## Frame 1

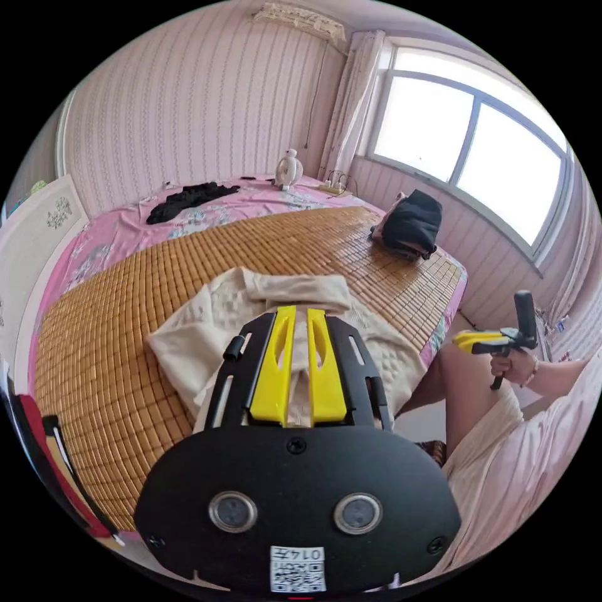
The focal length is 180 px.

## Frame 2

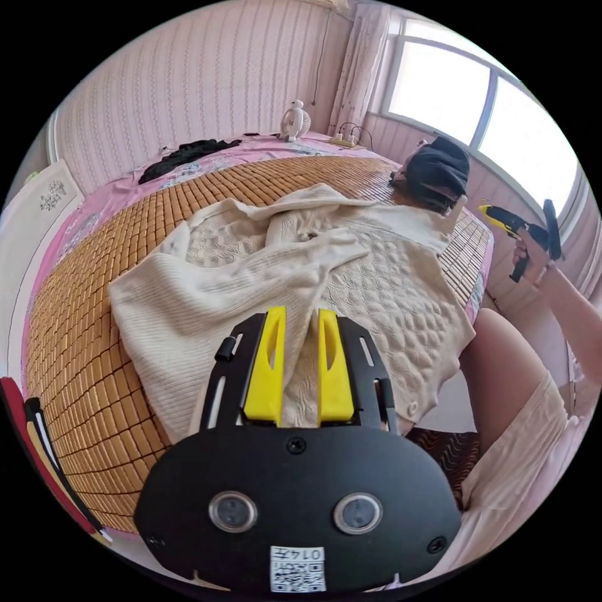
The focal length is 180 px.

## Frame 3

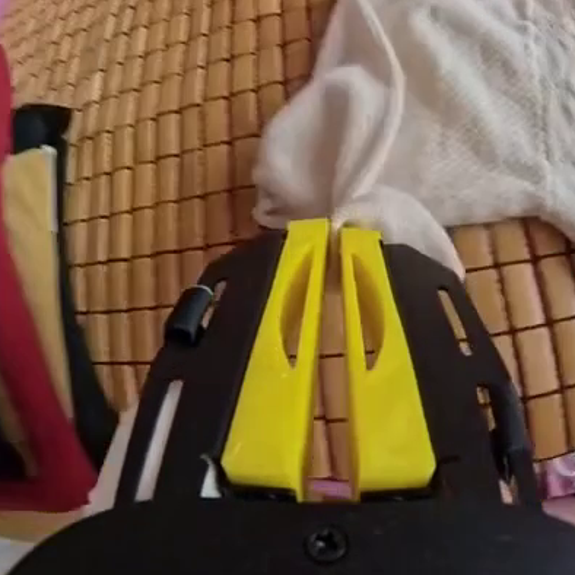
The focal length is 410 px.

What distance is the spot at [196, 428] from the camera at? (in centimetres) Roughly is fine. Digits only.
7
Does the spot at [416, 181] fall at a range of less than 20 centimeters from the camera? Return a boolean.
false
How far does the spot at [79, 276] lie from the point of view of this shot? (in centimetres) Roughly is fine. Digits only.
35
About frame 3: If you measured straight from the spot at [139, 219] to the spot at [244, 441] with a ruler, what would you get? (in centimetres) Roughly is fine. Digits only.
30
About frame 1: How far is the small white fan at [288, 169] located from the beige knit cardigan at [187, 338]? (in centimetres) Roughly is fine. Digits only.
135
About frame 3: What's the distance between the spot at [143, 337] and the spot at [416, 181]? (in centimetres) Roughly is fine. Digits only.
24
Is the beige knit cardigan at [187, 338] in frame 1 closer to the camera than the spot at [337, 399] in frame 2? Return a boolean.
false
